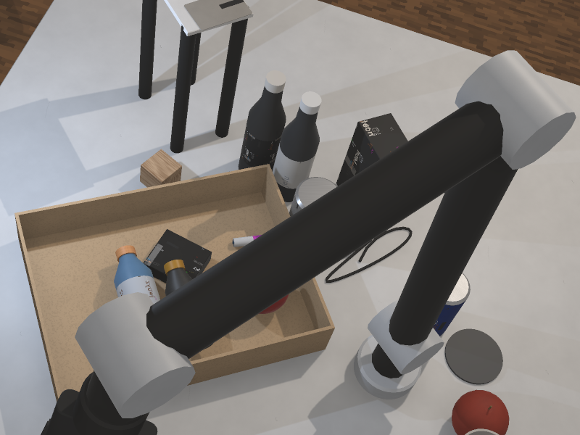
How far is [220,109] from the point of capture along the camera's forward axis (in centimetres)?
156.4

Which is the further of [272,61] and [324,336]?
[272,61]

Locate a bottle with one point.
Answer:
(264, 125)

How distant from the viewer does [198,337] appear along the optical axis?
80.8 cm

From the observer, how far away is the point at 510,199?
1648mm

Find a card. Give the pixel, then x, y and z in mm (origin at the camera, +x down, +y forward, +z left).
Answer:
(216, 11), at (-297, 1365, 106)

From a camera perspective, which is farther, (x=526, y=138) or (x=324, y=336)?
(x=324, y=336)

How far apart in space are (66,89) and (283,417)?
682 mm

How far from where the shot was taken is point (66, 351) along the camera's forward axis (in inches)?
53.62

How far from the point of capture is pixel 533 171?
5.547ft

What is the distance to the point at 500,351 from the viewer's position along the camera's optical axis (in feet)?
4.842

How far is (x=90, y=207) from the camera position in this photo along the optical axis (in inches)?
56.52

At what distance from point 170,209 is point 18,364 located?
0.342 metres

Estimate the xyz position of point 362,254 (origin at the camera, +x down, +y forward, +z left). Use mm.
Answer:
(61, 1531, -117)

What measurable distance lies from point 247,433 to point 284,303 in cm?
20.2

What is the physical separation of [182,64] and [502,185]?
62.9 centimetres

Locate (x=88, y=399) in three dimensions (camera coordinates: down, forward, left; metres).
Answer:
(0.165, 0.857, 0.183)

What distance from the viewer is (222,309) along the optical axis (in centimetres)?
80.7

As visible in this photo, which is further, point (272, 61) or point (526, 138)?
point (272, 61)
